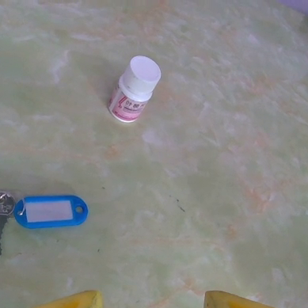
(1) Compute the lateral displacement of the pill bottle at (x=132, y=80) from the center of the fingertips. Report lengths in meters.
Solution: 0.017 to the left
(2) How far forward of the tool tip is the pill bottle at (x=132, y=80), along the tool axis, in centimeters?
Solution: 17.2
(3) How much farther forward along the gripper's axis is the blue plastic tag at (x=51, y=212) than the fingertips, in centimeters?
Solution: 10.4
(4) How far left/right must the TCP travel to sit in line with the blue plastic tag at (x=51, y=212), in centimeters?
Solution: 6.9 to the left
